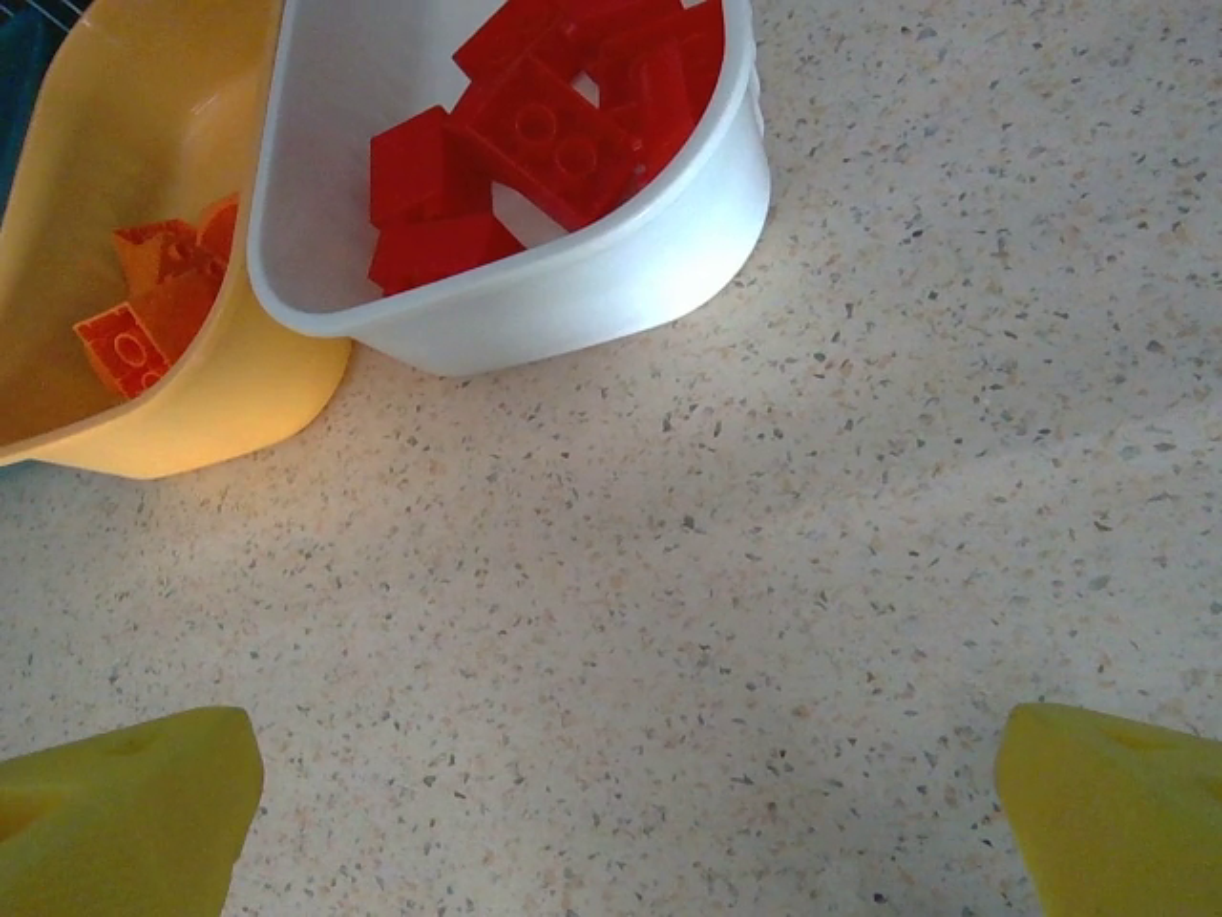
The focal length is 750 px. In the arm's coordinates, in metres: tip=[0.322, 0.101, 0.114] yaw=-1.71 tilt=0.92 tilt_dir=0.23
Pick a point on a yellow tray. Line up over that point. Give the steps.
Yellow tray: at (146, 128)
Going straight down, the gripper lands at: (810, 749)
Gap right in the picture ≈ -0.301 m
Gap up in the picture ≈ 0.300 m
Picture right, in the arm's axes = (cos(yaw), sin(yaw)) = (cos(-1.71), sin(-1.71)) = (-0.139, -0.990)
Picture up, in the arm's axes = (-sin(yaw), cos(yaw)) = (0.990, -0.139)
Move = gap right × picture right + gap up × picture up = -0.301 × (-0.139, -0.990) + 0.300 × (0.990, -0.139) = (0.339, 0.256) m
Goal = tip + move = (0.322, 0.101) + (0.339, 0.256) = (0.661, 0.357) m
Length of the move = √(0.339² + 0.256²) = 0.425 m
Already lined up (within 0.02 m)? 0.425 ≥ 0.02, so no
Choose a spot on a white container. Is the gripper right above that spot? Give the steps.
White container: at (363, 65)
Going straight down, the gripper lands at: (810, 749)
Gap right in the picture ≈ -0.138 m
Gap up in the picture ≈ 0.252 m
Picture right, in the arm's axes = (cos(yaw), sin(yaw)) = (cos(-1.71), sin(-1.71)) = (-0.139, -0.990)
Picture up, in the arm's axes = (-sin(yaw), cos(yaw)) = (0.990, -0.139)
Move = gap right × picture right + gap up × picture up = -0.138 × (-0.139, -0.990) + 0.252 × (0.990, -0.139) = (0.269, 0.102) m
Goal = tip + move = (0.322, 0.101) + (0.269, 0.102) = (0.591, 0.203) m
Length of the move = √(0.269² + 0.102²) = 0.288 m
Lined up (within 0.02 m)? 0.288 ≥ 0.02, so no
